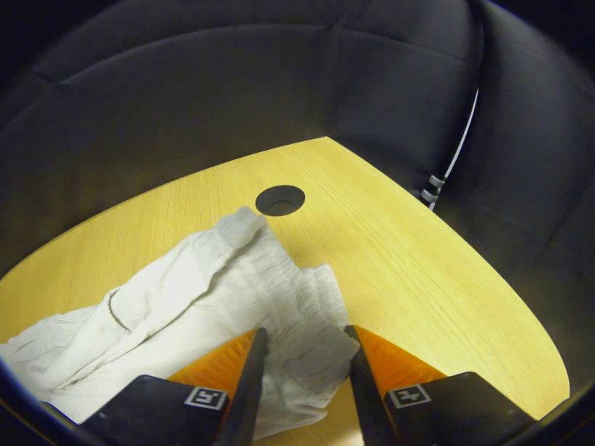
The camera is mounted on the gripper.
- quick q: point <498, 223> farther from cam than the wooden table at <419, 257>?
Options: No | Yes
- Yes
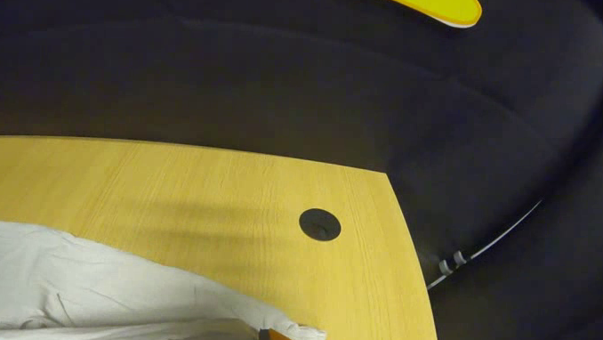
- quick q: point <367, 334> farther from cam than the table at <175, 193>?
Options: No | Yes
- No
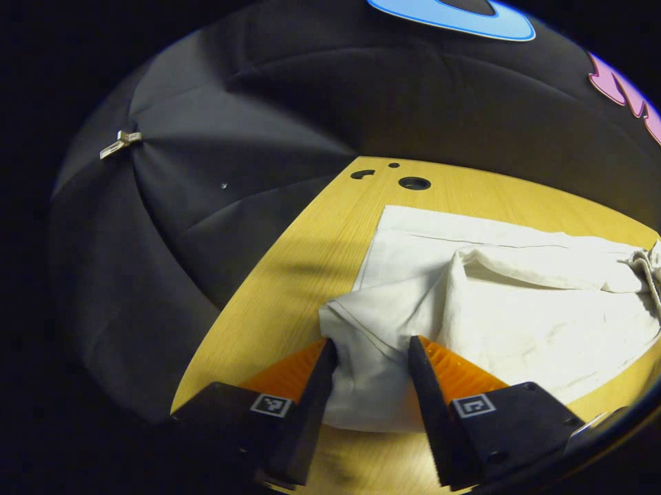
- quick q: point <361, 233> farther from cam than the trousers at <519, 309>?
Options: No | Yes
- Yes
